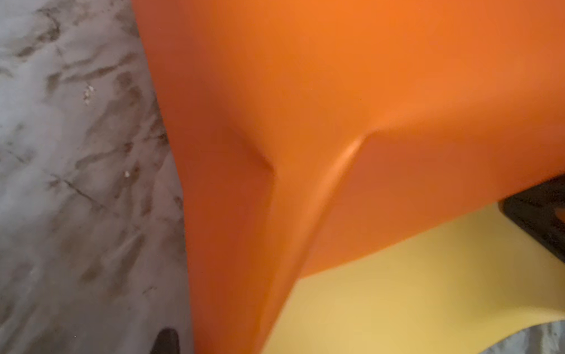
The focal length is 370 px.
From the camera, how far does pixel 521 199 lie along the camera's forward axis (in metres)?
0.147

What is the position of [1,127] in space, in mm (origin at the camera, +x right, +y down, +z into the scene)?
(-84, -13, 97)

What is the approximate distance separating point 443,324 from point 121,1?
0.516 ft

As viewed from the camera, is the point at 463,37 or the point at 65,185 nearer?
the point at 463,37

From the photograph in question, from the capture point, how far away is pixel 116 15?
0.118m

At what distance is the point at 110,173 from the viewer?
110 mm

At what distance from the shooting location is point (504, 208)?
15.5cm

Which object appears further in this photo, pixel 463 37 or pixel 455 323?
pixel 455 323

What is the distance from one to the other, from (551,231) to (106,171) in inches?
5.66

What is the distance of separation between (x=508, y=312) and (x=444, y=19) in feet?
0.446

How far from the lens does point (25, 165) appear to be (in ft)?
0.325

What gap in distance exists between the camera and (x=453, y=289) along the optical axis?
0.158 metres

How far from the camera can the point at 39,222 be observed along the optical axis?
0.325ft

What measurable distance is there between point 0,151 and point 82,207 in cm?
2.9

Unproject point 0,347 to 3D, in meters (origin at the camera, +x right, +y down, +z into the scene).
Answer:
(-0.075, 0.043, 0.091)

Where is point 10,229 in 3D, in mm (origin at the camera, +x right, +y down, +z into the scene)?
(-77, 14, 95)

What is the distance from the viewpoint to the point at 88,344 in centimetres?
10.1

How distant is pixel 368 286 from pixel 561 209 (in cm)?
6.3

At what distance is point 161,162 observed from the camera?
118mm

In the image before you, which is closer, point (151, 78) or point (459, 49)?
point (459, 49)

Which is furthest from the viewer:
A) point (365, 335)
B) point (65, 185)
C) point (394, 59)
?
point (365, 335)

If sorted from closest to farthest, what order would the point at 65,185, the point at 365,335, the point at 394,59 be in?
the point at 394,59, the point at 65,185, the point at 365,335

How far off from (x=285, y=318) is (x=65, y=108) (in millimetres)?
93
